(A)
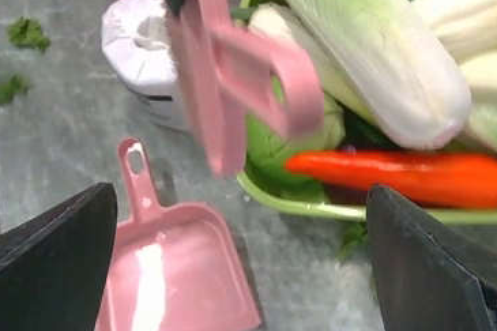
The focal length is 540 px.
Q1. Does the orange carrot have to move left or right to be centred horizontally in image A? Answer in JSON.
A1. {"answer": "left"}

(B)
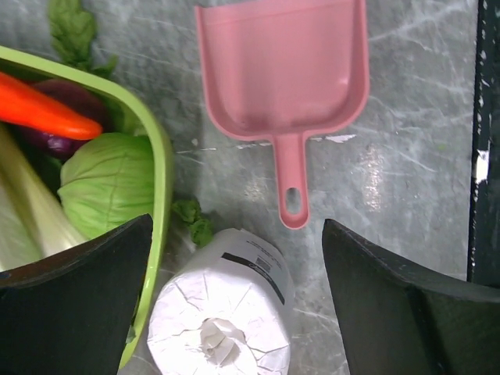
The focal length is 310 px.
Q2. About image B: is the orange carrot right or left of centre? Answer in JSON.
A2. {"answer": "left"}

